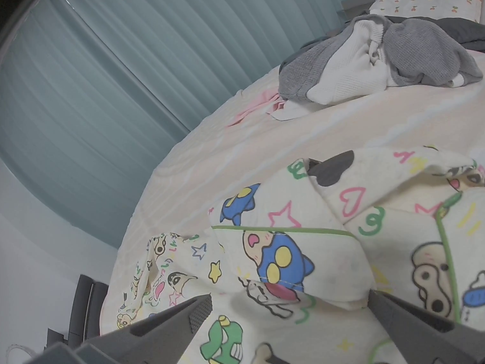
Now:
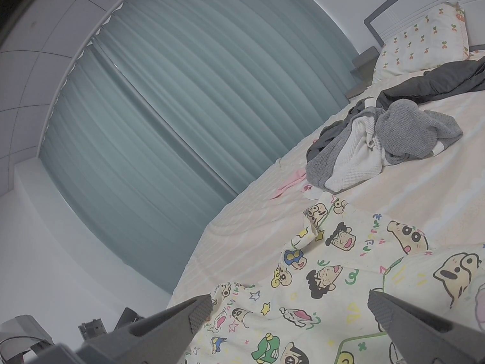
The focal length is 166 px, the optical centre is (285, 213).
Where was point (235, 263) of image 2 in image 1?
[178, 207]
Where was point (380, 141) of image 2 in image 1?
[389, 54]
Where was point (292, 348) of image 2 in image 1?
[269, 358]
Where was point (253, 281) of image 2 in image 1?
[197, 229]
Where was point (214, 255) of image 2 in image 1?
[157, 201]
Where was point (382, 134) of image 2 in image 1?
[394, 44]
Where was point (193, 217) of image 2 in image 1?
[139, 162]
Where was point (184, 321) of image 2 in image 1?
on the gripper
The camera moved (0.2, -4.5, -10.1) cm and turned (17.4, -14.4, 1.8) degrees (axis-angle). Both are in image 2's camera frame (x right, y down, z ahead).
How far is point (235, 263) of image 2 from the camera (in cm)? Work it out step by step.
In image 1: (178, 207)
Lens distortion: too large to triangulate
Estimated depth ≈ 43.9 cm
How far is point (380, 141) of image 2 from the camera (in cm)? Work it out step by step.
In image 1: (389, 54)
Lens distortion: too large to triangulate
Estimated depth ≈ 27.0 cm
